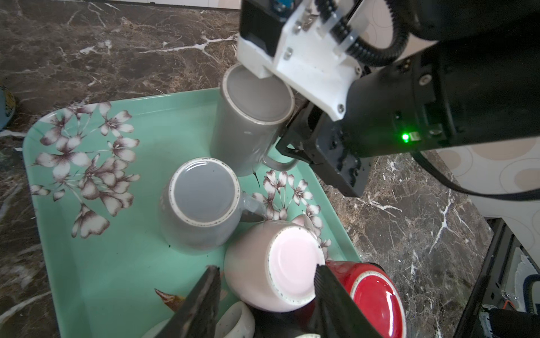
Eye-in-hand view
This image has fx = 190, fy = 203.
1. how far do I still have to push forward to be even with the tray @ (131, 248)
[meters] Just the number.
0.078
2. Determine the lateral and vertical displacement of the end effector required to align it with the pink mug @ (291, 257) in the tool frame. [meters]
0.019 to the right and 0.037 down
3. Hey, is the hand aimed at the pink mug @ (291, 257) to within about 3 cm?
nope
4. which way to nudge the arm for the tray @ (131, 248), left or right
left
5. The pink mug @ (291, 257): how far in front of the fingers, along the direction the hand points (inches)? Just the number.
1.6
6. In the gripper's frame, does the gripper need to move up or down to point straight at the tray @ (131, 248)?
down
